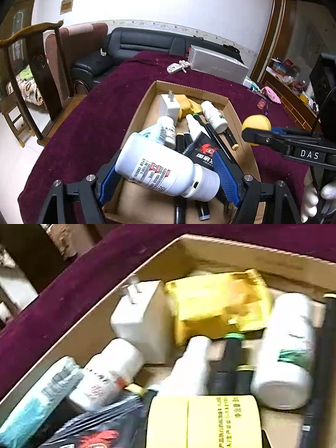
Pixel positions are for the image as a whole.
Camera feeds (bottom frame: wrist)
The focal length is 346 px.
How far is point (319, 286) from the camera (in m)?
0.252
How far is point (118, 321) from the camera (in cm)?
22.6
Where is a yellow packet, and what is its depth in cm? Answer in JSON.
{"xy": [218, 304], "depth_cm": 24.8}
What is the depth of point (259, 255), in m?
0.270
